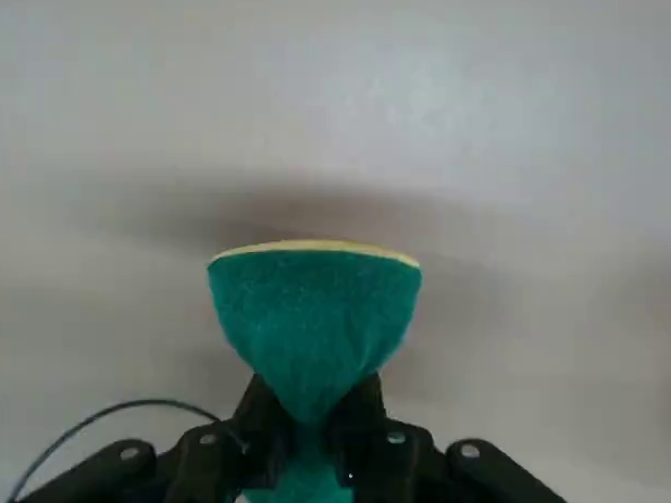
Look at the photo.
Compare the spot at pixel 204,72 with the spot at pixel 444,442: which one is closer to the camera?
The spot at pixel 204,72
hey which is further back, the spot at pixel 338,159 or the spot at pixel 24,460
The spot at pixel 24,460
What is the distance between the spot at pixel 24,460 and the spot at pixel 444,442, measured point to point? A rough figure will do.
Approx. 9 inches
